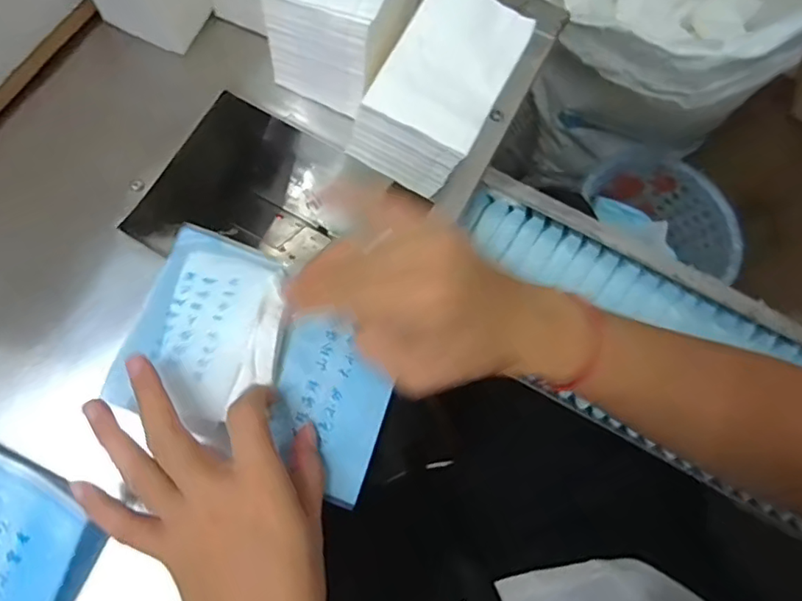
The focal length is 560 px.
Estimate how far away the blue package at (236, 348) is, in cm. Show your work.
Opposite edges: (141, 309), (384, 416)
Physical span ≈ 15.9 cm
Span in the image = √((384 - 141)² + (416 - 309)²) = 266 px
Depth = focal length · physical span / span in the image = 560 · 15.9 / 266 = 33.5 cm
